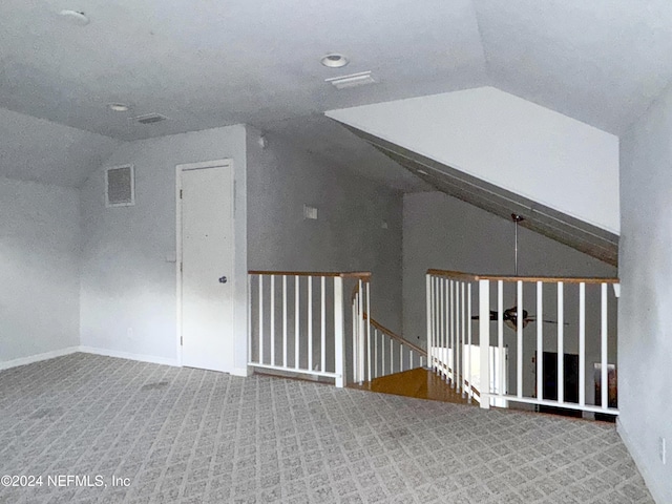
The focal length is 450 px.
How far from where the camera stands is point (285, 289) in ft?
14.0

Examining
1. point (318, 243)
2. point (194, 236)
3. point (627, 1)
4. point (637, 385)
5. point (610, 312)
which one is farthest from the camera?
point (610, 312)

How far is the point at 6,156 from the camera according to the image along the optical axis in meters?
4.42

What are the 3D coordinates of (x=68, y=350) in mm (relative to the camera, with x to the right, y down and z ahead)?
(-3176, 1167, 5332)

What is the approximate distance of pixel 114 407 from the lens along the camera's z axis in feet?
11.5

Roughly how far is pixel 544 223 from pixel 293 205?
2888 mm

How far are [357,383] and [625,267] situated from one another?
2.50 m

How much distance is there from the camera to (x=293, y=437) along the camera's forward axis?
9.65 ft

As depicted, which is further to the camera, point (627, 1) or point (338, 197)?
point (338, 197)

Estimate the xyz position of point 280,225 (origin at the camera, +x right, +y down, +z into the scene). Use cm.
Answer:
(-62, -30, 501)

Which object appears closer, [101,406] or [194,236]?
[101,406]

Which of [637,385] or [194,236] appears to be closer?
[637,385]

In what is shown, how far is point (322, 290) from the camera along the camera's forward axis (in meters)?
4.14

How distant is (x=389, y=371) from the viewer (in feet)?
23.5

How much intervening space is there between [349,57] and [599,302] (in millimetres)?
7065

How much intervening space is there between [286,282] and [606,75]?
130 inches

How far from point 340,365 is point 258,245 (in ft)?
4.94

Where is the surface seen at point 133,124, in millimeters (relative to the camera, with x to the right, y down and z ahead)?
(-1982, -1251, 4398)

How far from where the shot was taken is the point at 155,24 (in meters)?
2.44

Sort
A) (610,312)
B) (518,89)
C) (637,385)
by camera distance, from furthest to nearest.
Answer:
(610,312) → (518,89) → (637,385)

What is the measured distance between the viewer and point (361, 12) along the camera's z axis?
231 centimetres

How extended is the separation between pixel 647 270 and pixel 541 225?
336 centimetres

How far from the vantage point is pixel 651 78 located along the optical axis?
6.64 feet
